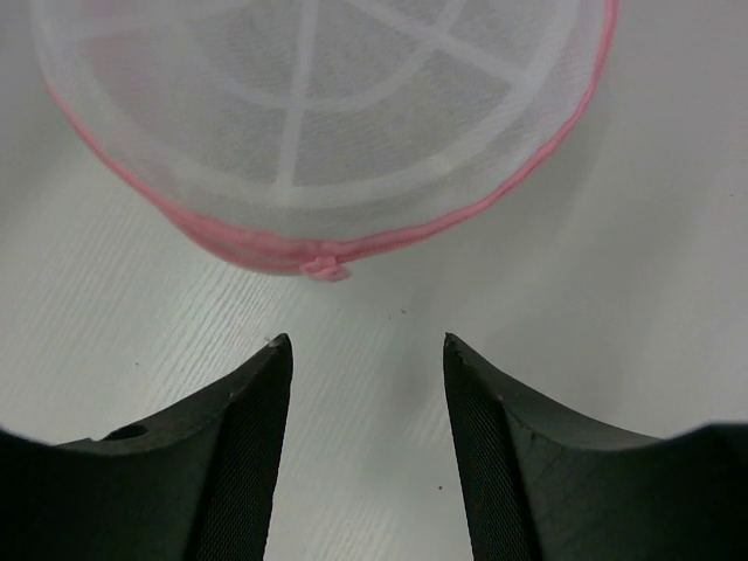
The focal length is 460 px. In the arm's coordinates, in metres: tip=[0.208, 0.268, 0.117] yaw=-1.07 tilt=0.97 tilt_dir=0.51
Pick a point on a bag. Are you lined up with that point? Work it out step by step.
Bag: pixel (327, 117)
Going straight down, the gripper lands at: (370, 340)
Gap right in the image ≈ -0.008 m
Gap up in the image ≈ 0.058 m
Image right, in the arm's axes = (cos(yaw), sin(yaw)) = (cos(-1.07), sin(-1.07)) = (0.480, -0.877)
Image up, in the arm's axes = (-sin(yaw), cos(yaw)) = (0.877, 0.480)
Move = gap right × image right + gap up × image up = -0.008 × (0.480, -0.877) + 0.058 × (0.877, 0.480) = (0.047, 0.035) m
Target = tip + move = (0.208, 0.268) + (0.047, 0.035) = (0.255, 0.303) m
Distance to move = √(0.047² + 0.035²) = 0.059 m
Lined up (within 0.02 m)? 0.059 ≥ 0.02, so no
